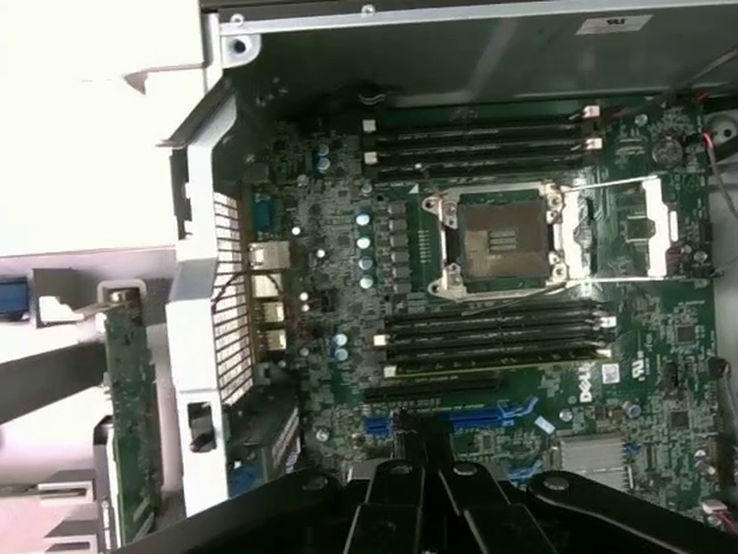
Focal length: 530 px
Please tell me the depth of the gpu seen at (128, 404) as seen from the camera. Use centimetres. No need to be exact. 31 cm
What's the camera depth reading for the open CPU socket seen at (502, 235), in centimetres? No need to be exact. 35 cm
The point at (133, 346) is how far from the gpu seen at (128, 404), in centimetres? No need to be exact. 3 cm
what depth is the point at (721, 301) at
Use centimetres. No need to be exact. 36 cm
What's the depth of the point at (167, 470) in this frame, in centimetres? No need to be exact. 37 cm
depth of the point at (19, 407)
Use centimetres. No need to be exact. 28 cm
